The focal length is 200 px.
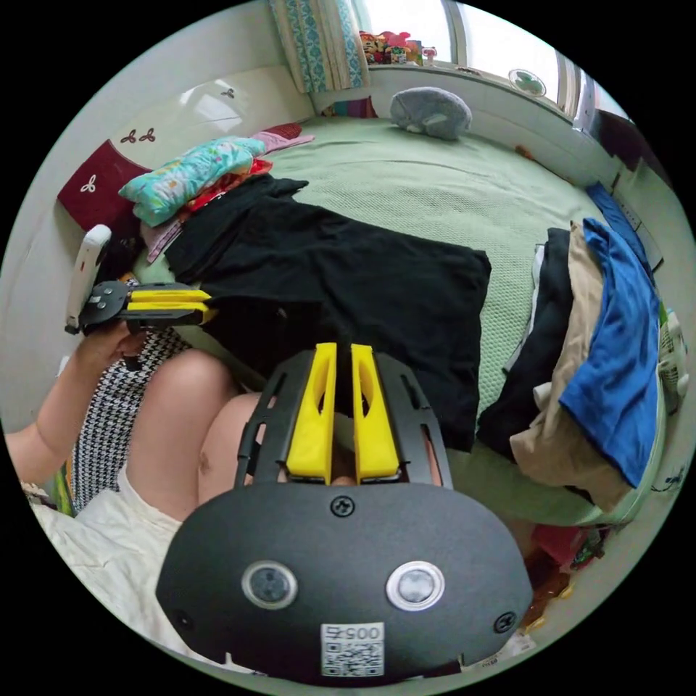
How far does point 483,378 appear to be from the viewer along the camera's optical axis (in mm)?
212

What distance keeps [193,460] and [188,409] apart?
63 mm

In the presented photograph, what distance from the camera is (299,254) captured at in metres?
0.314

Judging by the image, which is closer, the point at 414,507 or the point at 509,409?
the point at 414,507

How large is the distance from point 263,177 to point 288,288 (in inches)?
18.84

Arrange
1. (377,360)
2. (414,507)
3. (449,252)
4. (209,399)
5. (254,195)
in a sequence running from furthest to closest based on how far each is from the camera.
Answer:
(254,195) > (449,252) > (209,399) > (377,360) > (414,507)

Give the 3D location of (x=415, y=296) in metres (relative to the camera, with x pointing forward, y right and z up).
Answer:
(0.259, 0.088, 0.073)

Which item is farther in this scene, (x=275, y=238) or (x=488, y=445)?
(x=275, y=238)

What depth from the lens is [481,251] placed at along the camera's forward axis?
0.802 ft

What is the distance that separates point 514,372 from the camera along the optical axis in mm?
172

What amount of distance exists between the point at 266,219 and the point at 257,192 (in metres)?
0.174

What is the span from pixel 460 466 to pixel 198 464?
318 mm

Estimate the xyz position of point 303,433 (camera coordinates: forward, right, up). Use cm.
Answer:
(6.9, -1.7, -3.0)

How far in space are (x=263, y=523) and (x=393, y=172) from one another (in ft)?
2.105

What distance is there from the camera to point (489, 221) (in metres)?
0.310

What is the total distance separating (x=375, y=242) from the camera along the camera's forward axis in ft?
0.996

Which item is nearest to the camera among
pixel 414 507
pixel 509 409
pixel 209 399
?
pixel 414 507

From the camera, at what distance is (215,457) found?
17.9 centimetres

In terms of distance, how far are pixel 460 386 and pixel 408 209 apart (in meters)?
0.352

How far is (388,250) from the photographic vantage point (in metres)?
0.294

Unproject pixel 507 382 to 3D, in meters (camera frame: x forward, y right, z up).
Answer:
(0.176, 0.168, -0.034)

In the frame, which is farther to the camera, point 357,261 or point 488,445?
point 357,261

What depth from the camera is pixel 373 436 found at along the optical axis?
0.069 meters
